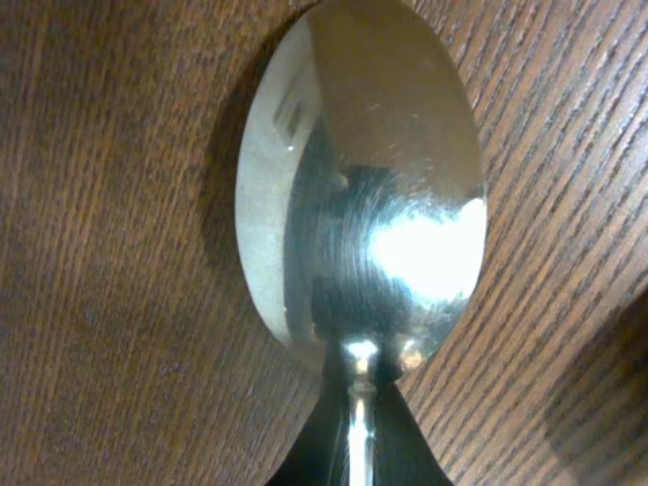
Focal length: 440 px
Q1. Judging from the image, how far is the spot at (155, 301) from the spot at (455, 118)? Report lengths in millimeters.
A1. Approximately 69 mm.

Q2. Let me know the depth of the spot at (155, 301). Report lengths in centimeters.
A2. The spot at (155, 301) sits about 9.4 cm away.

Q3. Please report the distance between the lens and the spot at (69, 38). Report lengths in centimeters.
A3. About 7.8 cm.

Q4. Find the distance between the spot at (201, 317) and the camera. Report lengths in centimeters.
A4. About 9.4 cm from the camera.

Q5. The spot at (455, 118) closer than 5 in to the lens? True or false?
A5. True.

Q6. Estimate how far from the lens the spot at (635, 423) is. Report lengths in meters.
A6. About 0.091 m from the camera.

